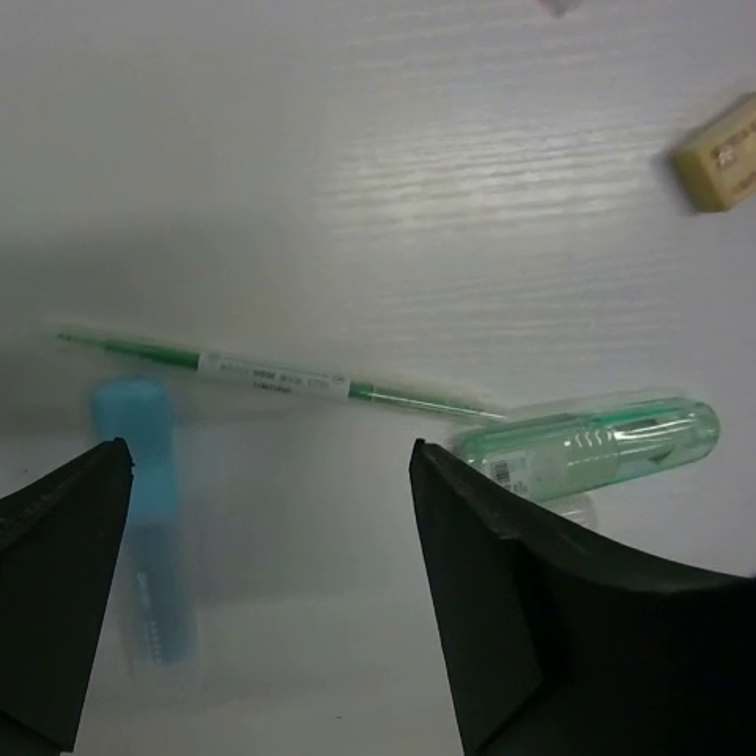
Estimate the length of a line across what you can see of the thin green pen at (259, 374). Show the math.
True size ~ 14.8 cm
Opposite edges: (59, 338), (502, 418)
Apparent size = sqrt((502 - 59)**2 + (418 - 338)**2) = 450 px
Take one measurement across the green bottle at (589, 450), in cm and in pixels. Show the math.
True size ~ 2.9 cm
Opposite edges: (577, 402), (599, 488)
Apparent size = sqrt((599 - 577)**2 + (488 - 402)**2) = 89 px
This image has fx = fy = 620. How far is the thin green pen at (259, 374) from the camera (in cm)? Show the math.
Distance = focal length * true size / apparent size = 620 * 14.8 / 450 = 20.4 cm
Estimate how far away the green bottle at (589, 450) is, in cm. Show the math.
Distance = focal length * true size / apparent size = 620 * 2.9 / 89 = 20.2 cm
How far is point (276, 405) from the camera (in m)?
0.20
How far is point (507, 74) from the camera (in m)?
0.18
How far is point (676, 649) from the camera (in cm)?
5.2
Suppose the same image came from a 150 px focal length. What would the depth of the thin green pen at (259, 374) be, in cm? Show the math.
Distance = focal length * true size / apparent size = 150 * 14.8 / 450 = 4.9 cm
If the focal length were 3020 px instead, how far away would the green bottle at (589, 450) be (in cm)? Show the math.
Distance = focal length * true size / apparent size = 3020 * 2.9 / 89 = 98.4 cm
